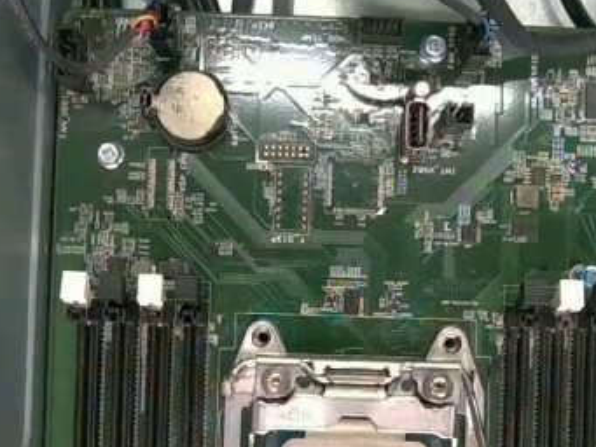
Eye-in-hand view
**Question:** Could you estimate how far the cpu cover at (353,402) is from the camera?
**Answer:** 192 millimetres

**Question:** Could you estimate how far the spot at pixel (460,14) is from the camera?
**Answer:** 221 millimetres

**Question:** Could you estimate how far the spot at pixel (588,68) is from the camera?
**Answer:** 211 millimetres

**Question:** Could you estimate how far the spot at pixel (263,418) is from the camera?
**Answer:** 193 millimetres

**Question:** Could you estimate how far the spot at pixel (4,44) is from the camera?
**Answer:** 185 millimetres

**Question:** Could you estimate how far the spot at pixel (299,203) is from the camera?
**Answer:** 207 millimetres

